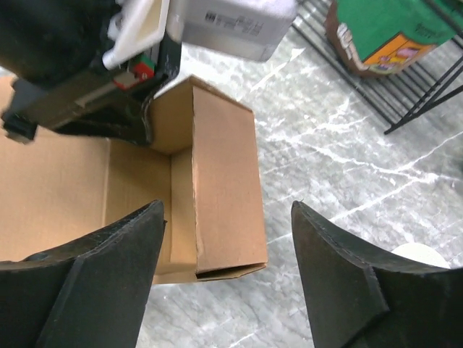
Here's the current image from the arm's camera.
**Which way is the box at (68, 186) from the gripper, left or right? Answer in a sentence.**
The side of the gripper that the box at (68, 186) is on is the left.

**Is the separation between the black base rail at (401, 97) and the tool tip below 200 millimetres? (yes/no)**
no

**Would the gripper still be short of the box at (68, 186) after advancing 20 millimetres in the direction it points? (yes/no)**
yes

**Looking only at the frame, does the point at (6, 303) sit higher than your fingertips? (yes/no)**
No.

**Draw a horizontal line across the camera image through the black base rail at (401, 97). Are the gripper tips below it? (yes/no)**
Yes.

